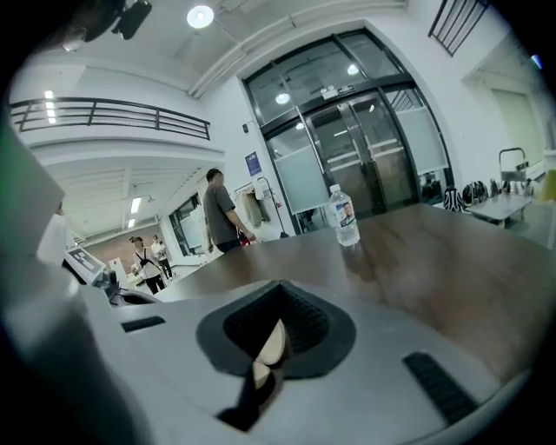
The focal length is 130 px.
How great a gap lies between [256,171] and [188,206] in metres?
3.675

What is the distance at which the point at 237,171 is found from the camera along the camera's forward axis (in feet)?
9.405

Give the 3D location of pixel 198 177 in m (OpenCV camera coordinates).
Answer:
(-2.482, -1.282, 3.478)

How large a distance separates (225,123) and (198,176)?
171.7cm

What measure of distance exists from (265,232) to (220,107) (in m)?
3.554

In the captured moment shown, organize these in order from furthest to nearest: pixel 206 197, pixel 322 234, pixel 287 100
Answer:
1. pixel 287 100
2. pixel 206 197
3. pixel 322 234

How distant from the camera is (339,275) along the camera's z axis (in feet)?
0.925

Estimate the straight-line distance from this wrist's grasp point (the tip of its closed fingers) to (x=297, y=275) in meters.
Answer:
0.261

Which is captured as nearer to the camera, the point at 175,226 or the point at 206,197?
the point at 206,197

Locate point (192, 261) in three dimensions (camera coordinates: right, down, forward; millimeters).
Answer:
(-3633, 1691, 4670)

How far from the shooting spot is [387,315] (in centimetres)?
13.5

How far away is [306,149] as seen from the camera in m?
2.491

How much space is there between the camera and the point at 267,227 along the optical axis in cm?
276.7

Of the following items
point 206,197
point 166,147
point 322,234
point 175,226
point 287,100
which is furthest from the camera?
point 175,226

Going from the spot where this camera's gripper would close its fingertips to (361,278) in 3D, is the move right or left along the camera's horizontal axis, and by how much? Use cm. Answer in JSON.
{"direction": "right", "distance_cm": 17.9}

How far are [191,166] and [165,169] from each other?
2.476 feet

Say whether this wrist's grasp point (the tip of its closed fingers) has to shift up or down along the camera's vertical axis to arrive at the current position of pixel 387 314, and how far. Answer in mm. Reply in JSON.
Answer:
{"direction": "down", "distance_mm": 88}

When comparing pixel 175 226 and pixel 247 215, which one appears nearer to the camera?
pixel 247 215

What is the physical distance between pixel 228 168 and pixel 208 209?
7.132 ft

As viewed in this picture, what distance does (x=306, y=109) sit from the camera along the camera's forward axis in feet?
7.067

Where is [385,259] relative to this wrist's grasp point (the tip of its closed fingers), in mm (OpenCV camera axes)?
(260, 42, 155)

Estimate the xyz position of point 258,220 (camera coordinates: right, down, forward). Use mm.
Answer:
(-417, 3, 2427)

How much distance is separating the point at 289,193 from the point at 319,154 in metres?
1.028

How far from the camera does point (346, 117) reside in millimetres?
1966

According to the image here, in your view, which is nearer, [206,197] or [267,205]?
[206,197]

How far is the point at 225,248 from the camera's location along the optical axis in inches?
49.19

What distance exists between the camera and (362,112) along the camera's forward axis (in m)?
1.804
